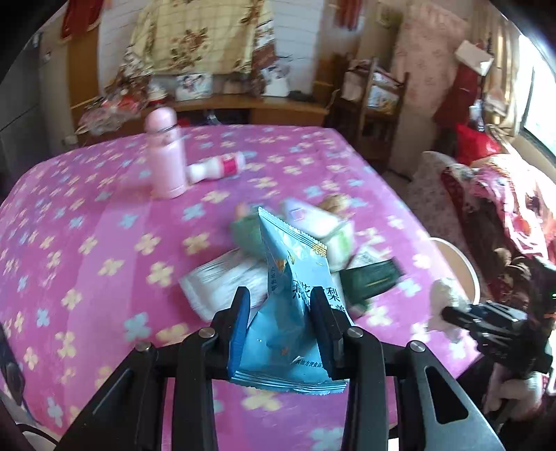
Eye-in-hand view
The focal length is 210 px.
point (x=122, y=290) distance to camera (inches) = 9.1
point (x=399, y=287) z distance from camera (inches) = 11.6
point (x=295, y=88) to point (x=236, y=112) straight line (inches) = 21.7
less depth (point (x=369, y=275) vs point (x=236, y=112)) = point (x=369, y=275)
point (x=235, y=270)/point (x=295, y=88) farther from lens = point (x=295, y=88)
